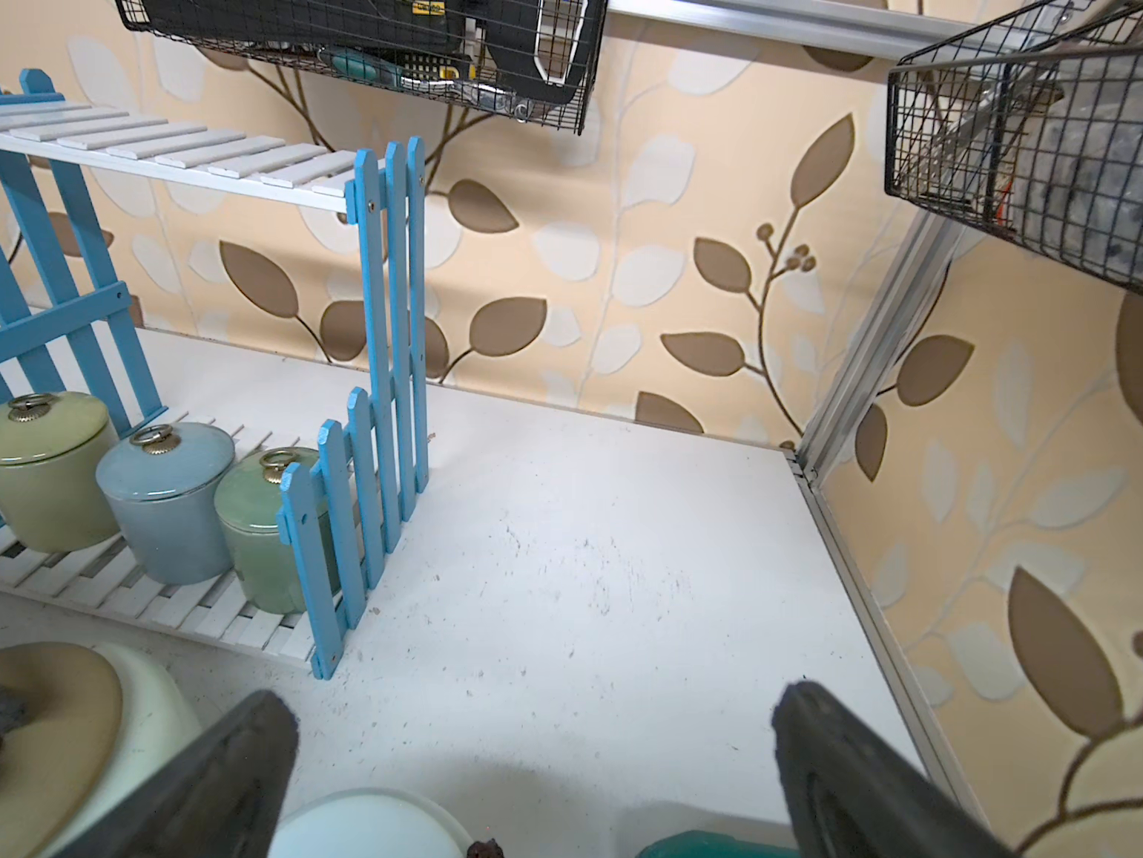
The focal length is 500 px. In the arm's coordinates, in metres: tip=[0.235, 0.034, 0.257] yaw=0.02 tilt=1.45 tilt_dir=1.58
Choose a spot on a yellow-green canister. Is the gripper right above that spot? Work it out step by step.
Yellow-green canister: pixel (42, 471)
Where the gripper would land: below the image
Error right in the image: about -0.322 m
Error up in the image: about 0.217 m
Image right, in the arm's axes = (cos(yaw), sin(yaw)) = (cos(0.02), sin(0.02)) = (1.000, 0.020)
Image up, in the arm's axes = (-sin(yaw), cos(yaw)) = (-0.020, 1.000)
Move = error right * image right + error up * image up = -0.322 * (1.000, 0.020) + 0.217 * (-0.020, 1.000) = (-0.326, 0.211) m
New position = tip + move = (0.235, 0.034) + (-0.326, 0.211) = (-0.091, 0.245) m
Distance to move = sqrt((-0.326)^2 + 0.211^2) = 0.388 m
Lined up (within 0.02 m)? 0.388 >= 0.02, so no
